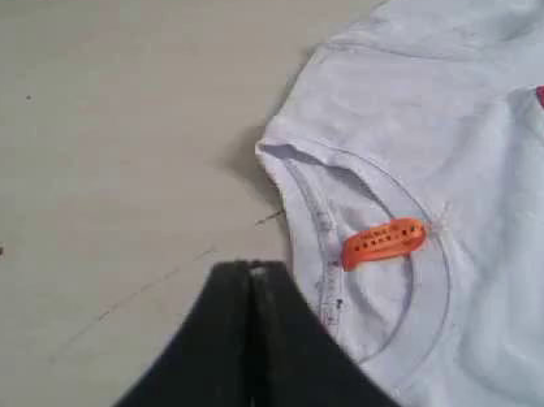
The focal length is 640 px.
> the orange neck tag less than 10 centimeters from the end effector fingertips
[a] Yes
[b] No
[b] No
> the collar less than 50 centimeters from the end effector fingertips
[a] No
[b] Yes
[b] Yes
